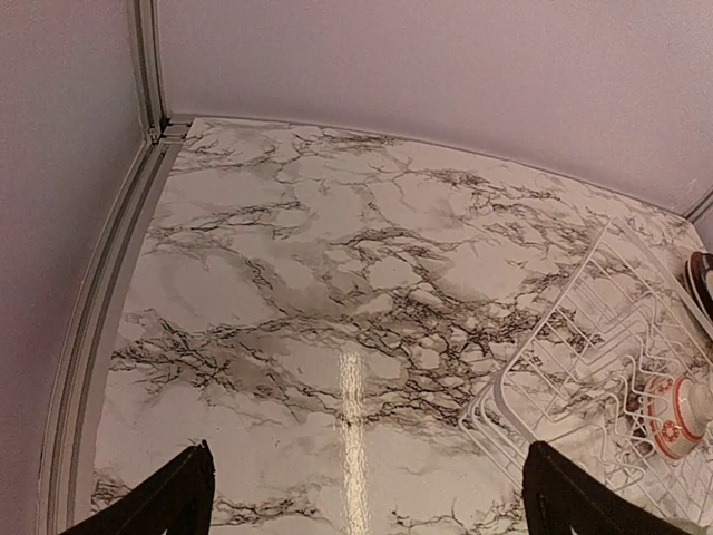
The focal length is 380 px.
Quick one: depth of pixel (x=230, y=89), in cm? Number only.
46.5
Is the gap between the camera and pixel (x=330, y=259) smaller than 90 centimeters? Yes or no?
yes
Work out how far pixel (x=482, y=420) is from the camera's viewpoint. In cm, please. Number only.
32.2
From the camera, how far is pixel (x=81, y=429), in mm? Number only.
242
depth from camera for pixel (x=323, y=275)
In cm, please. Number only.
37.2
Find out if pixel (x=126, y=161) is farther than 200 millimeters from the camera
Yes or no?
yes
